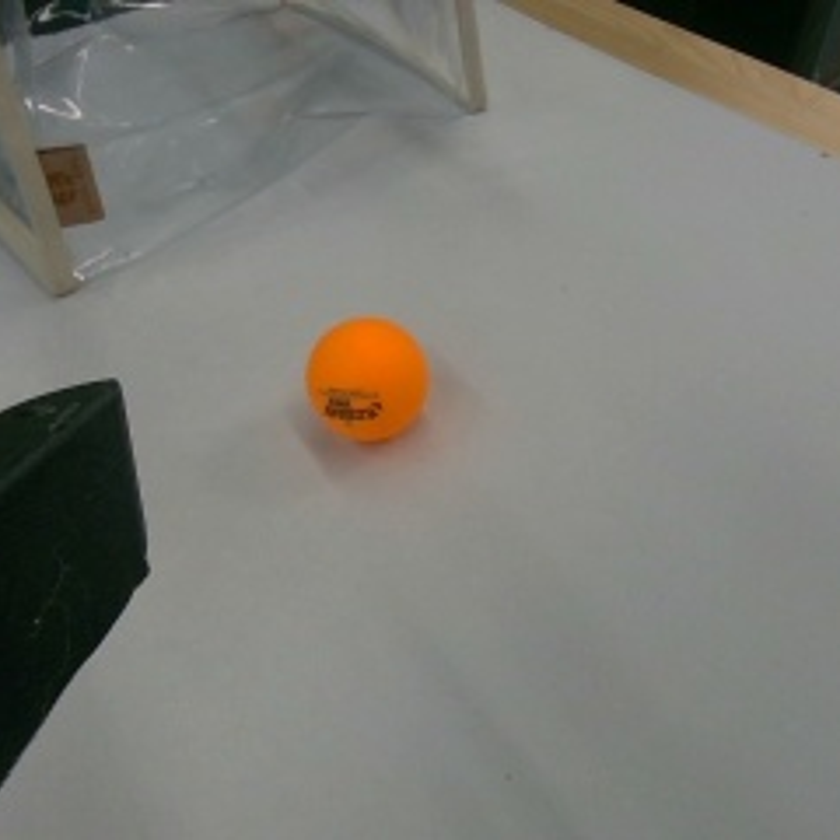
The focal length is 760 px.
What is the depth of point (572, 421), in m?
0.26
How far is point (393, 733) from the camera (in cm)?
19.5
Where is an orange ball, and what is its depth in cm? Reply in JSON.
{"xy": [369, 365], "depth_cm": 23.4}
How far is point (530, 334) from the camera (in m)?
0.29
